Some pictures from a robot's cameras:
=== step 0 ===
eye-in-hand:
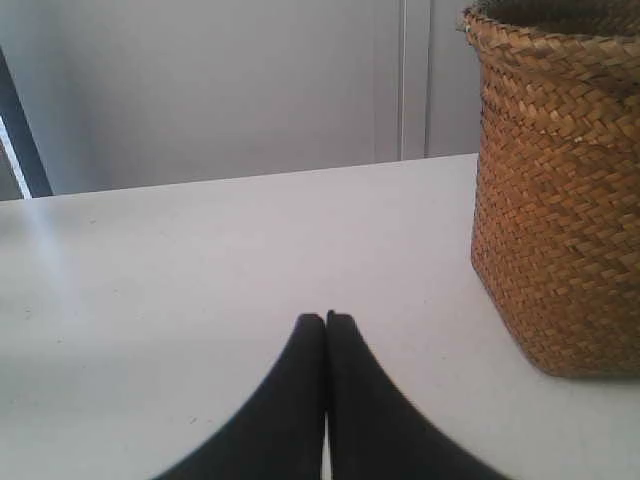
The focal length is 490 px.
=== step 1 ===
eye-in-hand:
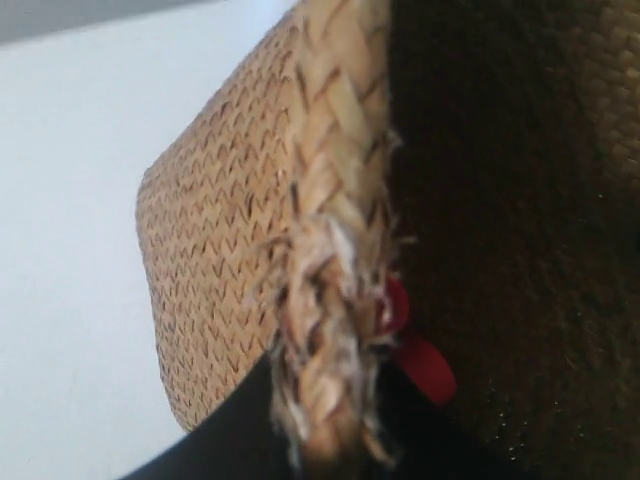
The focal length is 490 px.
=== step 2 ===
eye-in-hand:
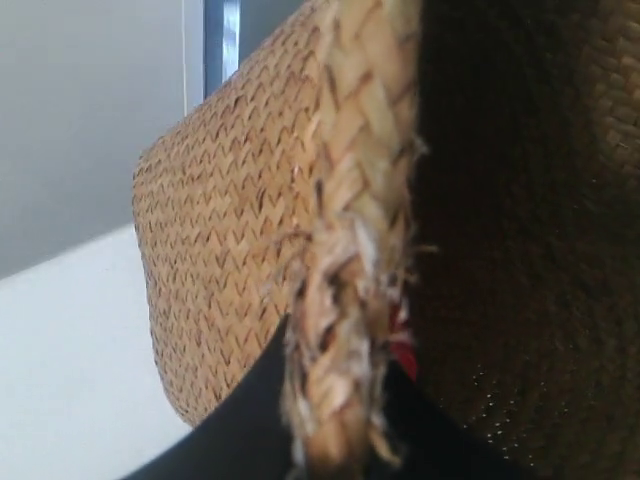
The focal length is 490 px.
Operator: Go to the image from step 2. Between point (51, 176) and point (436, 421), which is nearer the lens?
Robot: point (436, 421)
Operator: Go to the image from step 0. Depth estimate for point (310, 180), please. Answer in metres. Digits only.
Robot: 0.750
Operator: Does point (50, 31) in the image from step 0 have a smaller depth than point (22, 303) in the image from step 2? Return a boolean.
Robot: false
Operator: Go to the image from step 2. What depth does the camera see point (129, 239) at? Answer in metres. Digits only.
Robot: 0.778
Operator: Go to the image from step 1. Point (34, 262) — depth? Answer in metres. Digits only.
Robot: 0.459
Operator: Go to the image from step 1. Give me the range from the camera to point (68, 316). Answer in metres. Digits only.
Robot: 0.435
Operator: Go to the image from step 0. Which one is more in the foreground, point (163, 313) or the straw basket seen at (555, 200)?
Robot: straw basket seen at (555, 200)
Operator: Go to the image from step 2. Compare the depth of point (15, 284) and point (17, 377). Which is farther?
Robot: point (15, 284)
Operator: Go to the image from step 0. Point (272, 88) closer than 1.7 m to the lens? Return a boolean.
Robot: true
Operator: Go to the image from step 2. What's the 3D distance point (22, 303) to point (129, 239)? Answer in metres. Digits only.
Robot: 0.176
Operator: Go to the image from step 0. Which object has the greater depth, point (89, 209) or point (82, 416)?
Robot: point (89, 209)
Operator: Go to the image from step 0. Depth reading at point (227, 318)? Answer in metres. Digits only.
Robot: 0.436
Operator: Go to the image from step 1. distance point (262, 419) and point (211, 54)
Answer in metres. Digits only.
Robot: 0.726
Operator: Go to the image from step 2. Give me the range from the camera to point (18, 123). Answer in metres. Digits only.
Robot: 0.662
